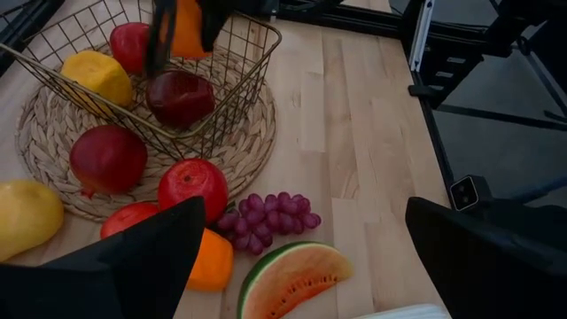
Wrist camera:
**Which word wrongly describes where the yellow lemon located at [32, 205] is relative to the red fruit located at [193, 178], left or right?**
right

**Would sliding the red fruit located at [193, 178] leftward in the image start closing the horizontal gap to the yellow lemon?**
yes

